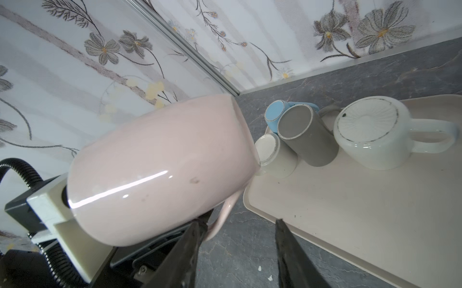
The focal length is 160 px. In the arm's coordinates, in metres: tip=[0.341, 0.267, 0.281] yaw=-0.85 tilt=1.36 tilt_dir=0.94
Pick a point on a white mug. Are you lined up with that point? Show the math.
White mug: pixel (278, 157)
Going straight down, the gripper lands at: (372, 279)
Offset right in the image ~ -0.057 m
Offset up in the image ~ 0.195 m
Image right, in the arm's axes = (cos(yaw), sin(yaw)) = (cos(-0.85), sin(-0.85)) = (0.660, -0.751)
Image up, in the arm's axes = (-sin(yaw), cos(yaw)) = (0.751, 0.660)
Move = offset right * image right + offset up * image up = -0.057 * (0.660, -0.751) + 0.195 * (0.751, 0.660) = (0.109, 0.172) m
Goal = tip + move = (0.341, 0.267) + (0.109, 0.172) = (0.450, 0.439) m
Length of the move = sqrt(0.109**2 + 0.172**2) = 0.204 m
Lined up (within 0.02 m)? 0.204 >= 0.02, so no
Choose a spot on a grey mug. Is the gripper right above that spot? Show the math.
Grey mug: pixel (304, 131)
Going straight down, the gripper lands at: (372, 279)
Offset right in the image ~ 0.023 m (measured in the arm's xy plane; from this camera angle, the point appears left of the landing spot)
Offset up in the image ~ 0.177 m
Image right, in the arm's axes = (cos(yaw), sin(yaw)) = (cos(-0.85), sin(-0.85)) = (0.660, -0.751)
Image up, in the arm's axes = (-sin(yaw), cos(yaw)) = (0.751, 0.660)
Move = offset right * image right + offset up * image up = 0.023 * (0.660, -0.751) + 0.177 * (0.751, 0.660) = (0.148, 0.100) m
Goal = tip + move = (0.341, 0.267) + (0.148, 0.100) = (0.489, 0.367) m
Length of the move = sqrt(0.148**2 + 0.100**2) = 0.179 m
Lined up (within 0.02 m)? 0.179 >= 0.02, so no
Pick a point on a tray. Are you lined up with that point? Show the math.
Tray: pixel (382, 218)
Going straight down, the gripper lands at: (372, 279)
Offset right in the image ~ 0.049 m
Offset up in the image ~ 0.062 m
Image right, in the arm's axes = (cos(yaw), sin(yaw)) = (cos(-0.85), sin(-0.85)) = (0.660, -0.751)
Image up, in the arm's axes = (-sin(yaw), cos(yaw)) = (0.751, 0.660)
Move = offset right * image right + offset up * image up = 0.049 * (0.660, -0.751) + 0.062 * (0.751, 0.660) = (0.079, 0.004) m
Goal = tip + move = (0.341, 0.267) + (0.079, 0.004) = (0.420, 0.271) m
Length of the move = sqrt(0.079**2 + 0.004**2) = 0.079 m
Lined up (within 0.02 m)? 0.079 >= 0.02, so no
